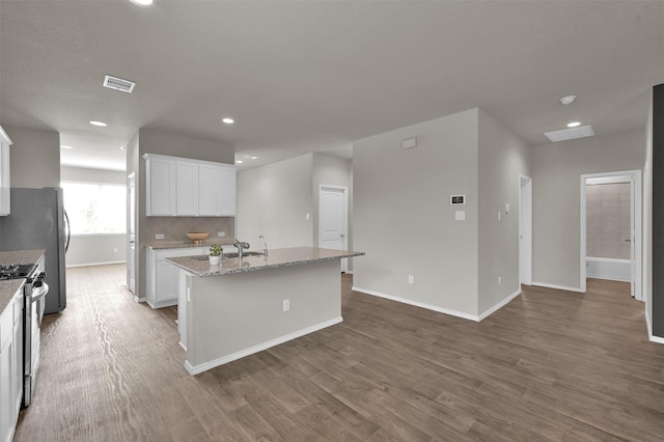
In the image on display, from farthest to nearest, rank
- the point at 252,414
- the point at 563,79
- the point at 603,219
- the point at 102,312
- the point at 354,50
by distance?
the point at 603,219 > the point at 102,312 > the point at 563,79 > the point at 354,50 > the point at 252,414

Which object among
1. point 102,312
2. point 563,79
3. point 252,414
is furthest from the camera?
point 102,312

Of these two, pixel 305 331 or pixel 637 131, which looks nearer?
pixel 305 331

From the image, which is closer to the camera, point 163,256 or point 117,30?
point 117,30

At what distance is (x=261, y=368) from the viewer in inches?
107

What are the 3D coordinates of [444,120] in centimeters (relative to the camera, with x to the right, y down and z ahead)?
(154, -137, 419)

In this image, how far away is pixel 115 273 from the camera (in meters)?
7.29

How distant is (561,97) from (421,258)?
8.37 ft

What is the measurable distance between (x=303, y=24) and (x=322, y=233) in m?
4.84

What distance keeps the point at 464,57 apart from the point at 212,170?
419 cm

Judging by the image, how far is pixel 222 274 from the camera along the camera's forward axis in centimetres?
255

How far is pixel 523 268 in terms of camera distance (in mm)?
5988

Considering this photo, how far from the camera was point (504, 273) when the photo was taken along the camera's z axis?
184 inches

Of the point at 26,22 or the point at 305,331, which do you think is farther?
the point at 305,331

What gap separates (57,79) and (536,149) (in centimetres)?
714

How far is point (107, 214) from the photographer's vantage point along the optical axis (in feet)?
29.2

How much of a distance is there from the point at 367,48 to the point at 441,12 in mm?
618

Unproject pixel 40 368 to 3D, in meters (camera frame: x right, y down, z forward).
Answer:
(-2.57, 1.31, 2.72)

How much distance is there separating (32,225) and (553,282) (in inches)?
328

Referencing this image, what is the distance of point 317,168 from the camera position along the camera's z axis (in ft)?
21.7

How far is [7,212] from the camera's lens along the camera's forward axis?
12.0 ft

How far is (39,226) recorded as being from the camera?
4.19 metres

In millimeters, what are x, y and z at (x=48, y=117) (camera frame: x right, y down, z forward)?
(-3802, -1383, 4117)
